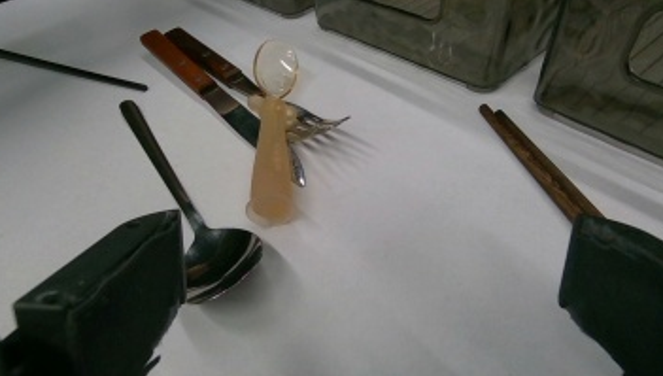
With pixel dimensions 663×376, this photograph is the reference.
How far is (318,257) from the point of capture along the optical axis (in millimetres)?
167

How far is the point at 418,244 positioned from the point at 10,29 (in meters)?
0.450

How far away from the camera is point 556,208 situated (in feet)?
0.548

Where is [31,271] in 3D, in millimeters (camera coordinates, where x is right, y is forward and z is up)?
(-134, 180, -37)

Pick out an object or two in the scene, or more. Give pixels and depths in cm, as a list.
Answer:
- dark metal spoon (221,256): 15.9 cm
- small amber spoon (272,146): 19.4 cm

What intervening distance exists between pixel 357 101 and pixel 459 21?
0.067m

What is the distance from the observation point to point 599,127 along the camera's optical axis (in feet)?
0.617

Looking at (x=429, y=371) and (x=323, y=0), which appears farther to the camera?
(x=323, y=0)

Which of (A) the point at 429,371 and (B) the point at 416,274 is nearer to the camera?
(A) the point at 429,371

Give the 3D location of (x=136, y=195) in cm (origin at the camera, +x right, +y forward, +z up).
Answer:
(-9.8, 20.5, -0.4)

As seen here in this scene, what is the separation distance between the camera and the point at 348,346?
5.51 inches

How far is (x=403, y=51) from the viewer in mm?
253

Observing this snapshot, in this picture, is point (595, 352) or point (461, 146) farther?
point (461, 146)

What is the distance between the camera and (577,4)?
0.168 m

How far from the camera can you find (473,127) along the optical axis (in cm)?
20.7

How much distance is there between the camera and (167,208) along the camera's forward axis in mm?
196

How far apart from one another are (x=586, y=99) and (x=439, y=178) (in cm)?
7.6

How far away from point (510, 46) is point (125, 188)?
212 millimetres
